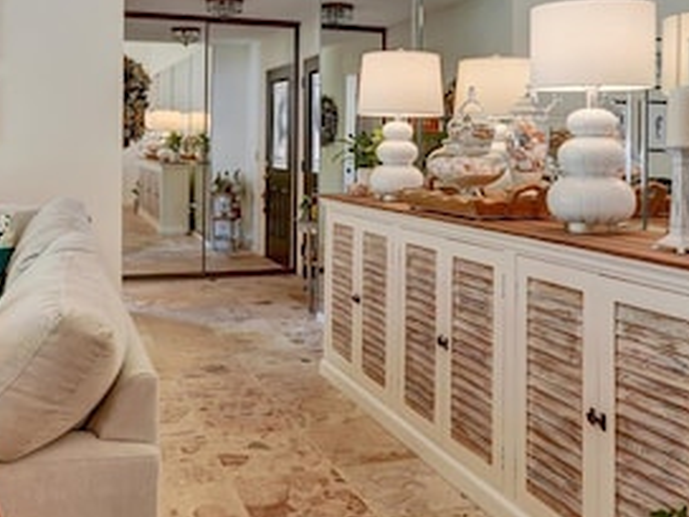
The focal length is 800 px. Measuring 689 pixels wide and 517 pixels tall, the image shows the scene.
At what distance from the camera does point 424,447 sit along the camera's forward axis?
309cm

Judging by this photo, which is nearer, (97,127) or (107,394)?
(107,394)

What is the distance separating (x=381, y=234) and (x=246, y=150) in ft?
14.3

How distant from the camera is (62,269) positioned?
1.98 m

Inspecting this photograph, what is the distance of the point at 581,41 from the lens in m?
2.13

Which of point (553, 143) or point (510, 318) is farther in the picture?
point (553, 143)

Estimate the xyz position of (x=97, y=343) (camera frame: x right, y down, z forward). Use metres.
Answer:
(-0.47, 0.15, 1.51)

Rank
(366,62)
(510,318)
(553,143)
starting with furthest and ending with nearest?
(366,62) → (553,143) → (510,318)

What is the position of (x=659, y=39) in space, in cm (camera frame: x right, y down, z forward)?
(97, -69, 249)

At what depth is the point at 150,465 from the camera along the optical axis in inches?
63.4

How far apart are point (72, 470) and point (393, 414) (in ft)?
6.42

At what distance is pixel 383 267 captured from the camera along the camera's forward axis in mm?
3416

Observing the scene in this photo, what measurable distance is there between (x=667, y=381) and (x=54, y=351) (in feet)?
4.37

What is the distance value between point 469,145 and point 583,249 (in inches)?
40.9

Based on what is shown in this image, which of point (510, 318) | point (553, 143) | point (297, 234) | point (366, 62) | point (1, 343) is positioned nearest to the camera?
point (1, 343)

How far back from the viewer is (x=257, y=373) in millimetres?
4192

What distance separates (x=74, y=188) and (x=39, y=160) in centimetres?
28

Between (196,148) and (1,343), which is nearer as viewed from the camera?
(1,343)

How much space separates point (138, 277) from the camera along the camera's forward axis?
6849 millimetres

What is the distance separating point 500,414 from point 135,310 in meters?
3.59

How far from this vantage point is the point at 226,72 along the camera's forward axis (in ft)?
23.8

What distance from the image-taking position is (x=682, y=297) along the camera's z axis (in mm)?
1832

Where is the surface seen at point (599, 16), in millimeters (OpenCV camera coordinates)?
(675, -650, 2121)
